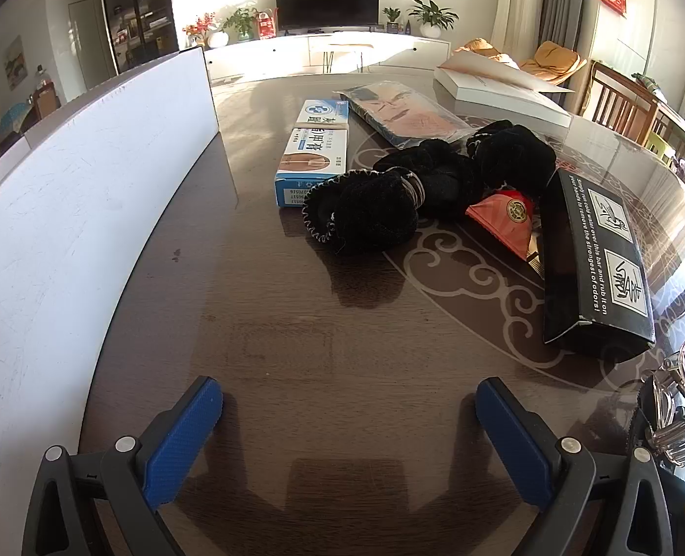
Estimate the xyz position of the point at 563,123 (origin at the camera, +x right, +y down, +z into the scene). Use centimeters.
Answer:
(35.4, -25.8, 34.4)

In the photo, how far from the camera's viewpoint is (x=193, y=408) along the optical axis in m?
0.084

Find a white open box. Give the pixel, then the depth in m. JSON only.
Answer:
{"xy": [502, 91], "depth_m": 0.344}

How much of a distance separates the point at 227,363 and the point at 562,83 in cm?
276.5

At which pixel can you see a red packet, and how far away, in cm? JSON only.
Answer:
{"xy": [502, 218], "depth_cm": 15.5}

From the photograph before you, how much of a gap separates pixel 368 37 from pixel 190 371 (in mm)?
2762

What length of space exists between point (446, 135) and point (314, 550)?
295mm

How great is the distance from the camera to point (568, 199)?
0.437ft

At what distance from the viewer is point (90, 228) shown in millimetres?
119

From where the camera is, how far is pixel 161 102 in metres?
0.168

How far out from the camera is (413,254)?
0.166 meters

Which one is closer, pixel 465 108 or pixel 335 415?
pixel 335 415

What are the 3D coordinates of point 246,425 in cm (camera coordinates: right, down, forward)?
(-3.9, 6.0, 10.9)

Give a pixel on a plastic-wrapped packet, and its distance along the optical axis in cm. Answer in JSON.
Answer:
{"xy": [403, 118], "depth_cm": 25.9}

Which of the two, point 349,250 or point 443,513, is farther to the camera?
point 349,250

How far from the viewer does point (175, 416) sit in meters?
0.076

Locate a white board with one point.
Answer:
[61,228]

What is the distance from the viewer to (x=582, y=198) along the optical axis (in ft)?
0.437

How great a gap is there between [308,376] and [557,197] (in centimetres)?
17.1

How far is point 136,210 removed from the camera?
16.1cm

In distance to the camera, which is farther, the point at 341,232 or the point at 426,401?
the point at 341,232
